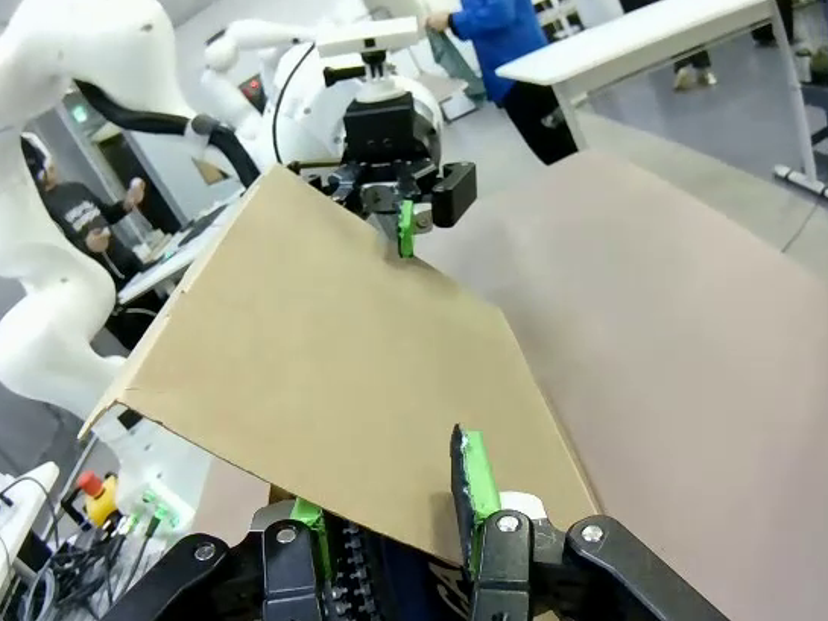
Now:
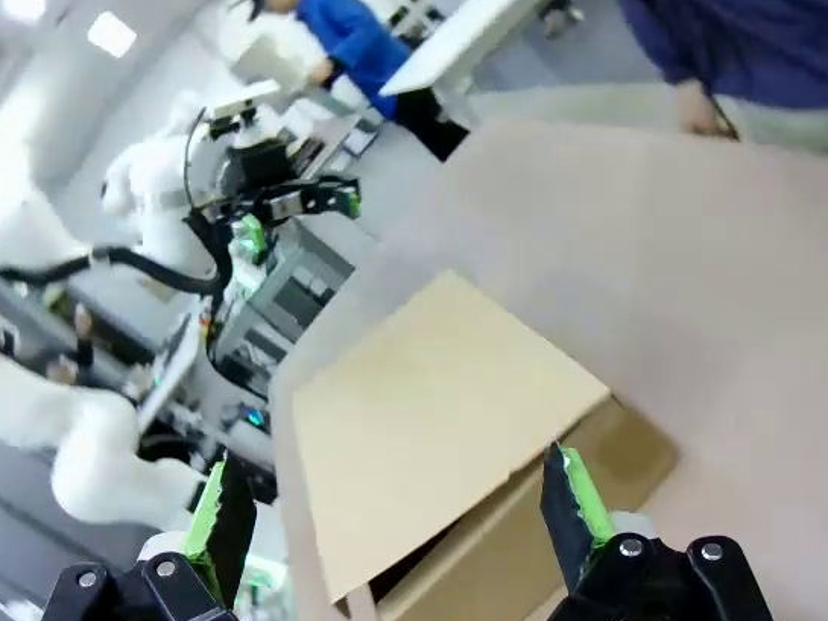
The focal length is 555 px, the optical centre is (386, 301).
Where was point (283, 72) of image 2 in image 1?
[408, 11]
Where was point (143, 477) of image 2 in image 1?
[87, 366]
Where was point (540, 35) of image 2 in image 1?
[668, 83]
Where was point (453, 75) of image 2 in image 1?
[574, 85]
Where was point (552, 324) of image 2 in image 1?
[585, 414]
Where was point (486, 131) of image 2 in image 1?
[593, 157]
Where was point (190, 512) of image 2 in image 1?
[123, 425]
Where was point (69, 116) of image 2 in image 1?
out of view
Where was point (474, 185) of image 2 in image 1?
[558, 208]
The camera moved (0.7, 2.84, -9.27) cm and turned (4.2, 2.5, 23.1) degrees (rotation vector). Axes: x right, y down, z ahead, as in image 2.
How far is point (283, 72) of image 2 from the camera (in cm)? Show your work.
Match in image 1: (408, 11)
Lens distortion: too large to triangulate
Depth by eye ≈ 555.7 cm
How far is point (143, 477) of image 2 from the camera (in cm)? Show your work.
Match in image 1: (87, 366)
Lens distortion: too large to triangulate
Depth by eye ≈ 66.4 cm
